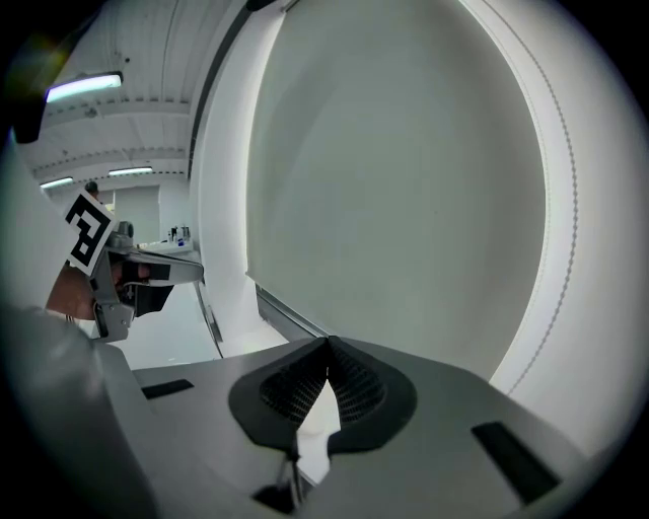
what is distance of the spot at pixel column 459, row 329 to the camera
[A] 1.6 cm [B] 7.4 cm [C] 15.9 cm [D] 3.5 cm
C
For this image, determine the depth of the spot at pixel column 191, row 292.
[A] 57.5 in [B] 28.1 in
B
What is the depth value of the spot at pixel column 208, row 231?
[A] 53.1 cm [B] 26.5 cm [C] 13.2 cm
A
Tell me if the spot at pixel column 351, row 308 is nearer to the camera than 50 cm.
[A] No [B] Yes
B
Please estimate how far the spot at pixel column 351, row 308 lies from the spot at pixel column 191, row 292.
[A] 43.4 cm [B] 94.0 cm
B
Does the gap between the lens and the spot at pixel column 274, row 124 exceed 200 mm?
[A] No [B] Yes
B
